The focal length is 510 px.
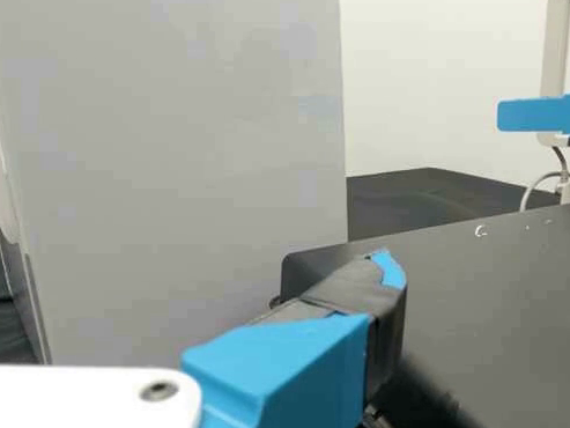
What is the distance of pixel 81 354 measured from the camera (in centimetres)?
36.2

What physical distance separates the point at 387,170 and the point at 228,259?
3.220 ft

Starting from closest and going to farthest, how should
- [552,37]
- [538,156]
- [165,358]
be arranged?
[165,358] → [552,37] → [538,156]

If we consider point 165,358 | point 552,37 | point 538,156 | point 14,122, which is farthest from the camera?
point 538,156

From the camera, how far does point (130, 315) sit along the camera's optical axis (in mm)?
372

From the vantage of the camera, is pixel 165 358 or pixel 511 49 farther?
pixel 511 49

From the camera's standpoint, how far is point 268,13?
15.10 inches

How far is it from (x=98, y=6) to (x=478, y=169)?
1030 millimetres

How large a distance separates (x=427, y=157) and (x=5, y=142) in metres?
1.14

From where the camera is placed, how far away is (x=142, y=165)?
0.36 meters

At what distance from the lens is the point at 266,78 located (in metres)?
0.39

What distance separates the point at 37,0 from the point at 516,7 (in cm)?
100.4

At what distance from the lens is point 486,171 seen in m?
1.17

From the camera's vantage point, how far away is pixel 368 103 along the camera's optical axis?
1.26 meters

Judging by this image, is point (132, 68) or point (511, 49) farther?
point (511, 49)

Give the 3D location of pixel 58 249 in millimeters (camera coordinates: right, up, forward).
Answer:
(-144, -22, 342)

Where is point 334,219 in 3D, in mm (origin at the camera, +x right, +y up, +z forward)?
(44, -5, 452)

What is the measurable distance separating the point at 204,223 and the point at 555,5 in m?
0.49

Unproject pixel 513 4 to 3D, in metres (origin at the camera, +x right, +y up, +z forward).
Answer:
(0.472, 0.432, 1.047)

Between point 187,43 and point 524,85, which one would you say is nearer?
point 187,43

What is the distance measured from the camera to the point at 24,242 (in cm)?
33.6

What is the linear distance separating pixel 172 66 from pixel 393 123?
1007mm

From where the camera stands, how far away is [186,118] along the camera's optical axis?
0.37m
